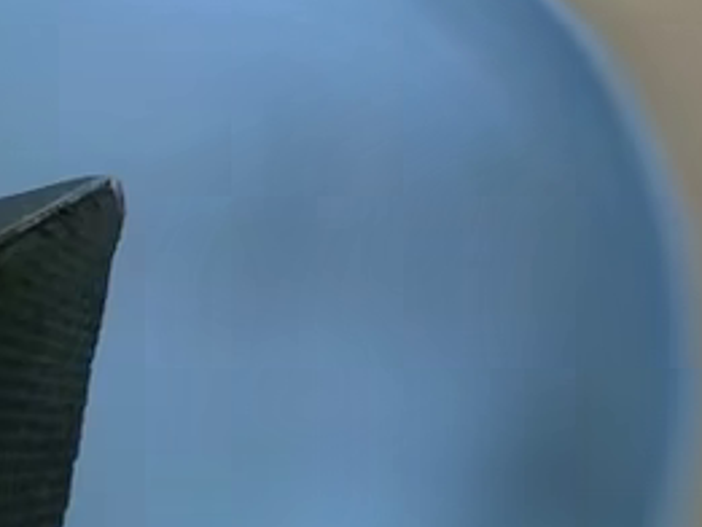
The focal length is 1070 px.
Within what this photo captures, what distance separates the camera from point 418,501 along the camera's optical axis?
15.9cm

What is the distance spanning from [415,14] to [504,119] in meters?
0.03

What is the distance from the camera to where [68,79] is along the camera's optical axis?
198mm

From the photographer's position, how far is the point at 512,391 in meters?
0.17

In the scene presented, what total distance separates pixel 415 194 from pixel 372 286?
0.02 m

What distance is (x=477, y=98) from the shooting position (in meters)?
0.19

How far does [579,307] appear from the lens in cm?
16.9

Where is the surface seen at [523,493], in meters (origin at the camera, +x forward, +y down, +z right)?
(0.157, 0.033, 0.025)

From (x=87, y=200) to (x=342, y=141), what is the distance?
0.10m

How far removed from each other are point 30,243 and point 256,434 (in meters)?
0.09

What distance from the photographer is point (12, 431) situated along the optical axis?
0.08 meters

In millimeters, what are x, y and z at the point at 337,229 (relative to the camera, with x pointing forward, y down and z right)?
(182, -6, -2)

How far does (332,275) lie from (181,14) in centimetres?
6.0

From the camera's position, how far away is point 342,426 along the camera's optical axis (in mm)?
165

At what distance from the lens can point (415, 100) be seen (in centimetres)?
19.0

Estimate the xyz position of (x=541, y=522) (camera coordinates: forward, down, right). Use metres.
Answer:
(0.154, 0.036, 0.027)

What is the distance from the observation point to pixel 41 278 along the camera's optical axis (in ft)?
0.28
